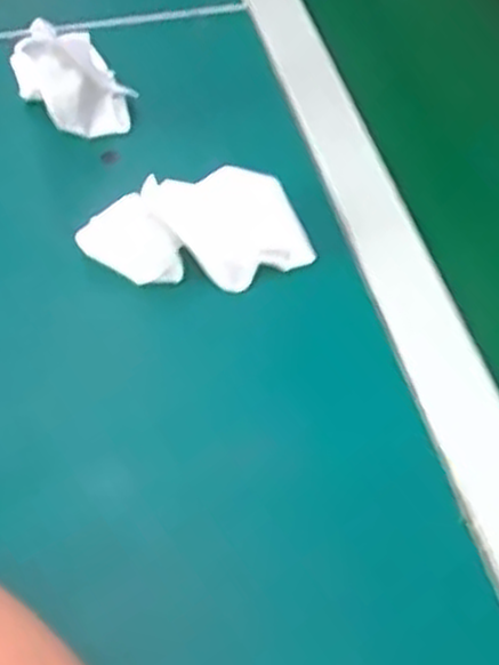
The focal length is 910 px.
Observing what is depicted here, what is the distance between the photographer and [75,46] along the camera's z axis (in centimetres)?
53.9

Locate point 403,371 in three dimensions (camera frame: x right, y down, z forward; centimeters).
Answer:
(8.2, 2.1, 48.9)

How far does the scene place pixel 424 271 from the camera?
534 mm

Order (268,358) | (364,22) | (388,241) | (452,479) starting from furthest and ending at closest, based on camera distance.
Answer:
(364,22) → (388,241) → (268,358) → (452,479)

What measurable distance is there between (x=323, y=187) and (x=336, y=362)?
5.45 inches

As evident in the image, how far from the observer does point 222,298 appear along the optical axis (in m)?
0.511

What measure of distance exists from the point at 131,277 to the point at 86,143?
12.7cm

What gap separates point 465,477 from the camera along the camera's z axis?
17.81 inches

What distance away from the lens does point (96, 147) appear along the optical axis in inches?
23.21

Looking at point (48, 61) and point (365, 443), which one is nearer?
point (365, 443)

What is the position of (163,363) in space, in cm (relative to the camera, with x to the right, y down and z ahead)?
(-4.6, 1.7, 49.2)

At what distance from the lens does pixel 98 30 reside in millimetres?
629

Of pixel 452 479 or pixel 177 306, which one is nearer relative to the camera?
pixel 452 479

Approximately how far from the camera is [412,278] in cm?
53.0

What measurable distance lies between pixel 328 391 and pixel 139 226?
136 mm

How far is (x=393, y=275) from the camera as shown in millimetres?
529

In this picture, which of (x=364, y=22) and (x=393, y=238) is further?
(x=364, y=22)

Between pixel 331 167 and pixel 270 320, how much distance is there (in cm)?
13.8

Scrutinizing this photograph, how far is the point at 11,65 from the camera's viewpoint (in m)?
0.614

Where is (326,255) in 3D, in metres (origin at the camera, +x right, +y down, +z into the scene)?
(0.045, -0.046, 0.539)

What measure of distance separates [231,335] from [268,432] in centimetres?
6.2

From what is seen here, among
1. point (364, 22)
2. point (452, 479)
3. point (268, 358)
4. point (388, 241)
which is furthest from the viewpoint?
point (364, 22)

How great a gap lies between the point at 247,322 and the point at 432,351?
0.102 metres
